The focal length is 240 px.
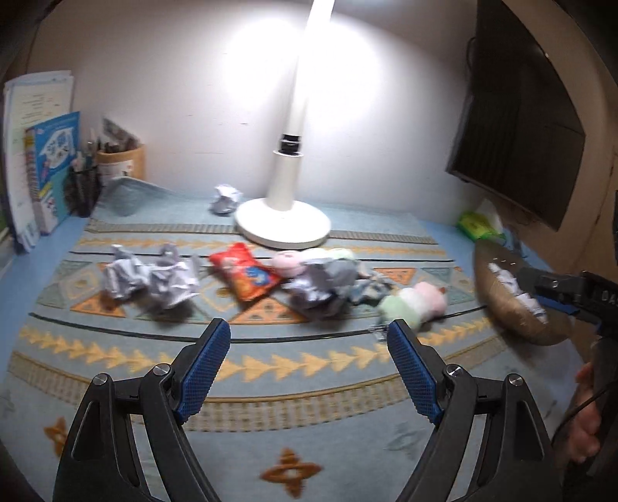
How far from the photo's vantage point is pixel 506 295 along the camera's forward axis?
22.5 cm

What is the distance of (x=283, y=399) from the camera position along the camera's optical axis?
162 mm

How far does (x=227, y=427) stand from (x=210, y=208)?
347 mm

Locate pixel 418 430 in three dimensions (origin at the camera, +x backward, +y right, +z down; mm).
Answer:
(-148, 96, 149)

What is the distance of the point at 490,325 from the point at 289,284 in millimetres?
309

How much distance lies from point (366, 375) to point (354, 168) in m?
0.39

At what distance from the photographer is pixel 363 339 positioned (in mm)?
228

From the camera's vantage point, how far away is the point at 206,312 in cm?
21.7

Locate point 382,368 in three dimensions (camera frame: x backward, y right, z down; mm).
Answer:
(-201, 72, 105)

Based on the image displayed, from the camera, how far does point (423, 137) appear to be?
1.396ft

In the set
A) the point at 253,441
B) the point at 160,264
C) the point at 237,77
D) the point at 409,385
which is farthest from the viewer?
the point at 237,77

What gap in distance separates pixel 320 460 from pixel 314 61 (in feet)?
1.49

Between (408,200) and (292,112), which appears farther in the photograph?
(408,200)

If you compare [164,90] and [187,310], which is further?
[164,90]

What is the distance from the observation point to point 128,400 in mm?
52

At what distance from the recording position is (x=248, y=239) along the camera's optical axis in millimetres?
334

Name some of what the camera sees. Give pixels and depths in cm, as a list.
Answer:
- red snack bag [245, 275]: 24.0 cm

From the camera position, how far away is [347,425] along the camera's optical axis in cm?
15.1
